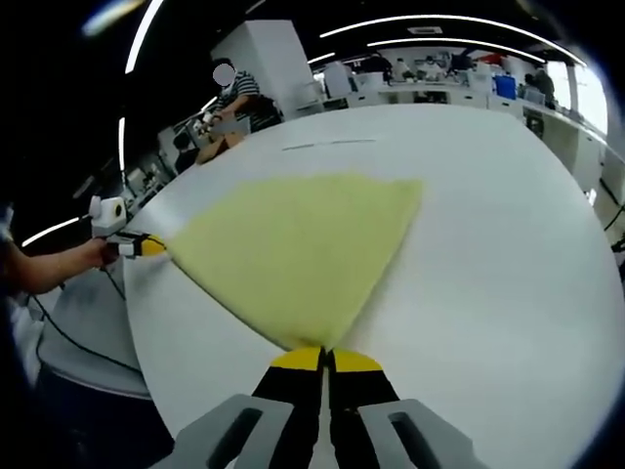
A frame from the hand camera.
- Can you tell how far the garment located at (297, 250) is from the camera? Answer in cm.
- I'd say 19.4 centimetres.
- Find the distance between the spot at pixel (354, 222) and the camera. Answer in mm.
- Depth: 197 millimetres.
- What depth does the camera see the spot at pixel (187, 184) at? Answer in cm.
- I'd estimate 77.5 centimetres.
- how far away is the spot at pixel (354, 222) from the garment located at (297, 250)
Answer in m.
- ~0.060 metres
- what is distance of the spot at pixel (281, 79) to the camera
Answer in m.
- 2.147 metres, roughly.
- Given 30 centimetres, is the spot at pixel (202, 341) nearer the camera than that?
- yes
